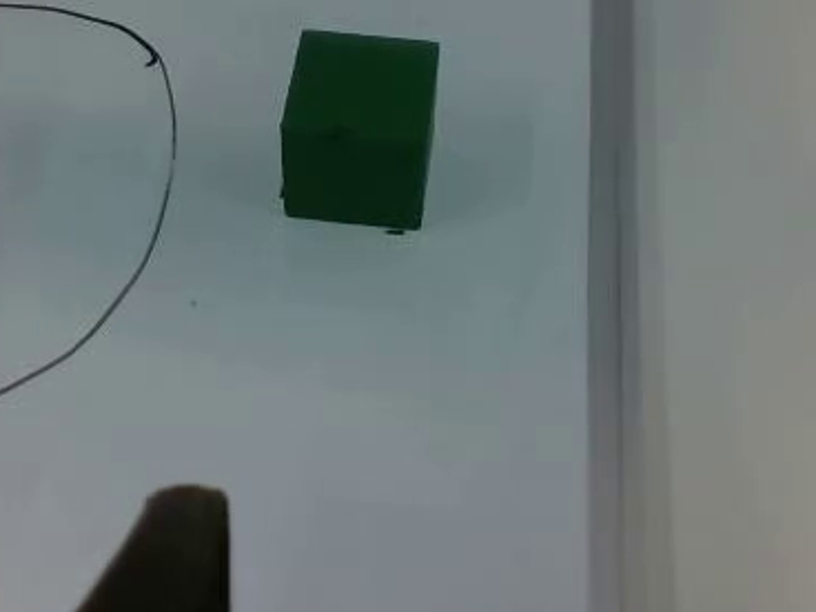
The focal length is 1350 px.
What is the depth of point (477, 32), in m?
0.549
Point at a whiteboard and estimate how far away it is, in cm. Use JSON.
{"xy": [400, 400], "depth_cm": 43.4}
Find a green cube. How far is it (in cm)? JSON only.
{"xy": [360, 111], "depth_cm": 44.9}
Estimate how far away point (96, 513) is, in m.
0.413
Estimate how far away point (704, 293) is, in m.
0.458
